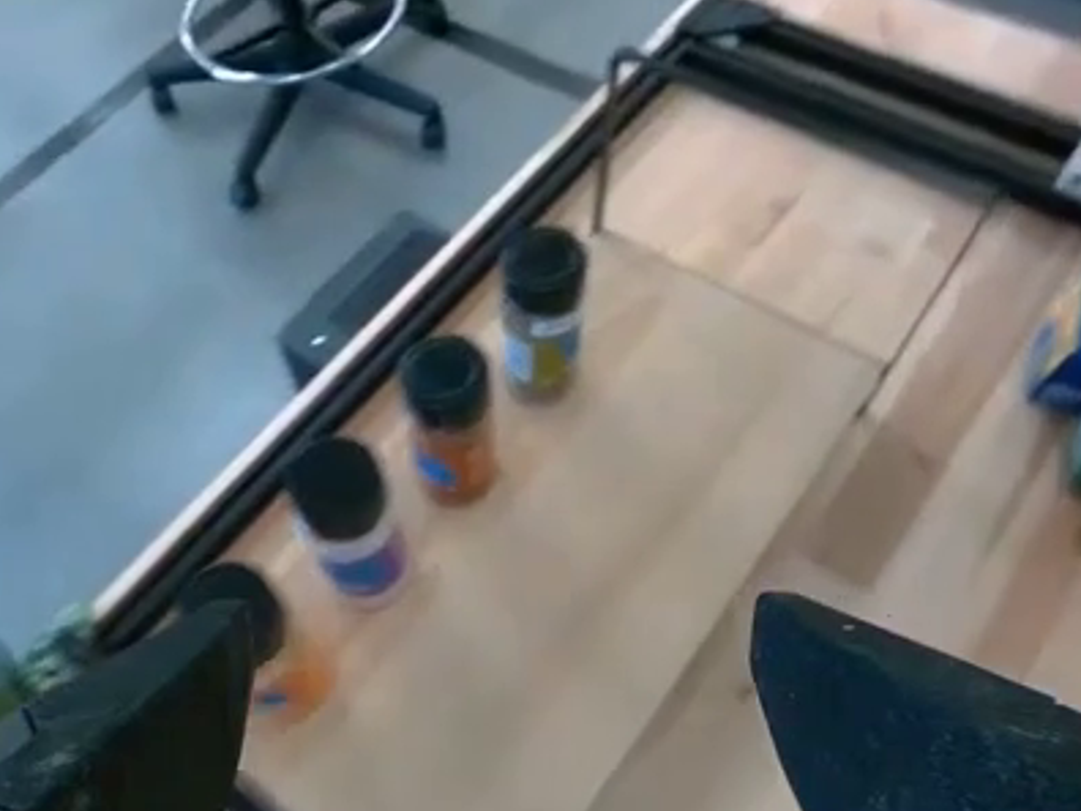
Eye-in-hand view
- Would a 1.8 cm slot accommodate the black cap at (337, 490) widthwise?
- nope
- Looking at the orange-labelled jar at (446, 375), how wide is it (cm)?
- Around 3.6 cm across.
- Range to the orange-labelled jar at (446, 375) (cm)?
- About 41.6 cm from the camera.
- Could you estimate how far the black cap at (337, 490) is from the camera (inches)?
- 15.2 in or so.
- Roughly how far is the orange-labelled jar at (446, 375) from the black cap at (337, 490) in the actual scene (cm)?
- I'd say 7.8 cm.
